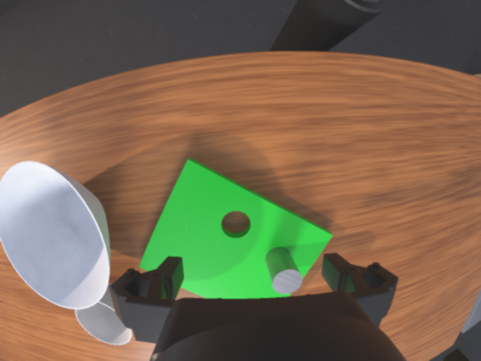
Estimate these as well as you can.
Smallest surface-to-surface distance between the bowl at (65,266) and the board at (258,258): 4 centimetres
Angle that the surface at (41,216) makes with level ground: 60°
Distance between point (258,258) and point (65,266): 21 centimetres
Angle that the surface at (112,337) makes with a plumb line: 11°
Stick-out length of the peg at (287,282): 4 centimetres
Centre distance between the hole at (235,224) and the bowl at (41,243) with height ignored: 17 centimetres
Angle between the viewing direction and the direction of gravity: 12°
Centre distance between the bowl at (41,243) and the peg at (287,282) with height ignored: 21 centimetres
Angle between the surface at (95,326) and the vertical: 12°
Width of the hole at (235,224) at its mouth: 3 centimetres
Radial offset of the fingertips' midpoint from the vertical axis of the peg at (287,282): 5 centimetres
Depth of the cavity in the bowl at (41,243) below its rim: 7 centimetres
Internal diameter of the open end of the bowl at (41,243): 14 centimetres
